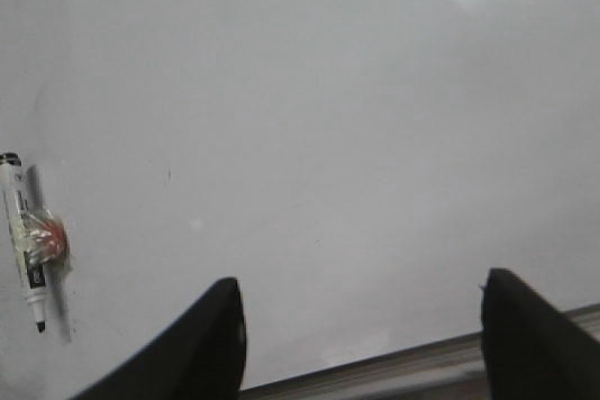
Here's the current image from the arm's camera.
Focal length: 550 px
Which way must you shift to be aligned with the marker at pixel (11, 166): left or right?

left

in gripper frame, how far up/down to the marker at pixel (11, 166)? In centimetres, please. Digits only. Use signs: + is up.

-9.0

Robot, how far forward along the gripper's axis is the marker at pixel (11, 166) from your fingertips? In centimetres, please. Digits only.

32.6

